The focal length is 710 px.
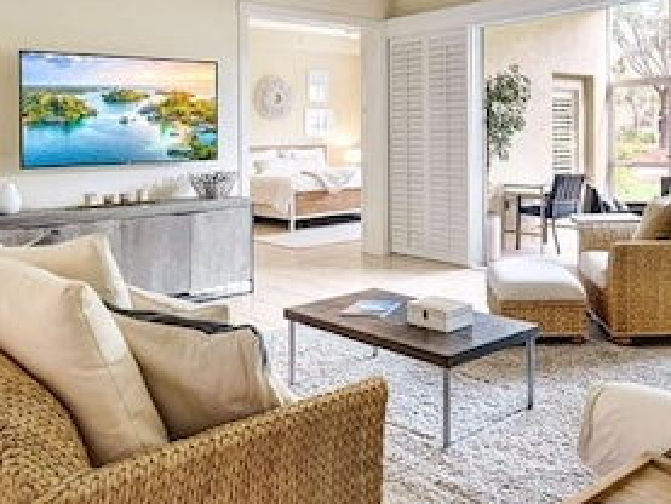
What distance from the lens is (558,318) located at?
375 cm

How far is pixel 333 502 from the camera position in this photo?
69.6 inches

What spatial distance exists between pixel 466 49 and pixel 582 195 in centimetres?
212

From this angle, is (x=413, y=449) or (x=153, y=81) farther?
(x=153, y=81)

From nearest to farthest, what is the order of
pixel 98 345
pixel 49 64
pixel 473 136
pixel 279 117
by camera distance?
pixel 98 345, pixel 49 64, pixel 473 136, pixel 279 117

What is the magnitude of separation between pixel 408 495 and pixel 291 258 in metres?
4.46

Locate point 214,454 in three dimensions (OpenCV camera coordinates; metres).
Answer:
(-0.22, 0.39, 1.54)

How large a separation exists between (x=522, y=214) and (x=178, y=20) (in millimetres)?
4055

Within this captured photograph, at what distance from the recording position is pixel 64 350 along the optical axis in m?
1.56

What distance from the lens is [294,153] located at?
1006 cm

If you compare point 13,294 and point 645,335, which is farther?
point 645,335

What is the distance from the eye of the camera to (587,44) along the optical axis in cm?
833

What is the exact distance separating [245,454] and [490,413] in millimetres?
1685

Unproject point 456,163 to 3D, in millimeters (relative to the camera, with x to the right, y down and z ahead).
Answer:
(1068, -768, 6040)

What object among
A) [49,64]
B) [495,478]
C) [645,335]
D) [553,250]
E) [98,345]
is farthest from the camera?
[553,250]

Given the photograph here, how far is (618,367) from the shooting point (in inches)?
136

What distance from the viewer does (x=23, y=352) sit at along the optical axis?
1.72 m

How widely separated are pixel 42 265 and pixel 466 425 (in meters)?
1.70

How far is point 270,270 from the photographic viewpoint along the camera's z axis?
6.28 m

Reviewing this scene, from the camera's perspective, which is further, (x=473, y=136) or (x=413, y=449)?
(x=473, y=136)

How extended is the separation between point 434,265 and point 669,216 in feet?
8.54

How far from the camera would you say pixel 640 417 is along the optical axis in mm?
1390

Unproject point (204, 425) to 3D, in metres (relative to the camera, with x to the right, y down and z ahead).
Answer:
(-0.26, 0.36, 1.68)
